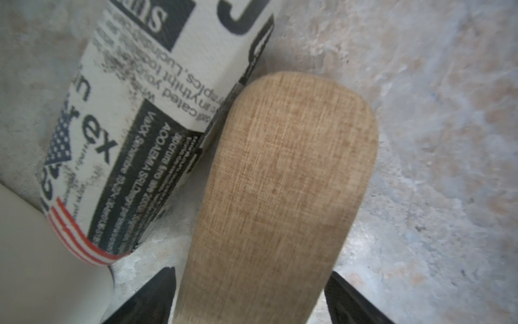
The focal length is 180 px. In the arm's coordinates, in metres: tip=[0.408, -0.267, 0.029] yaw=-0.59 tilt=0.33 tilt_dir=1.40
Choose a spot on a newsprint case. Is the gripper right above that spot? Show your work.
Newsprint case: pixel (134, 126)
Spot straight below the gripper: (255, 254)
Gap right in the picture: about -0.039 m
Gap up in the picture: about 0.069 m
Picture right, in the arm's axes = (cos(yaw), sin(yaw)) = (cos(-0.59), sin(-0.59)) = (0.831, -0.556)
Picture up, in the arm's axes = (-sin(yaw), cos(yaw)) = (0.556, 0.831)
Move = gap right * picture right + gap up * picture up = -0.039 * (0.831, -0.556) + 0.069 * (0.556, 0.831) = (0.006, 0.079) m
Goal = tip + move = (0.408, -0.267) + (0.006, 0.079) = (0.414, -0.188) m
Length of the move = sqrt(0.006^2 + 0.079^2) = 0.079 m
Lined up (within 0.02 m)? 0.079 >= 0.02, so no
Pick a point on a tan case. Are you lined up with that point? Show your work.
Tan case: pixel (280, 182)
Spot straight below the gripper: (255, 254)
Gap right in the picture: about 0.013 m
Gap up in the picture: about 0.050 m
Picture right, in the arm's axes = (cos(yaw), sin(yaw)) = (cos(-0.59), sin(-0.59)) = (0.831, -0.556)
Picture up, in the arm's axes = (-sin(yaw), cos(yaw)) = (0.556, 0.831)
Move = gap right * picture right + gap up * picture up = 0.013 * (0.831, -0.556) + 0.050 * (0.556, 0.831) = (0.039, 0.034) m
Goal = tip + move = (0.408, -0.267) + (0.039, 0.034) = (0.447, -0.233) m
Length of the move = sqrt(0.039^2 + 0.034^2) = 0.052 m
Lined up (within 0.02 m)? 0.052 >= 0.02, so no
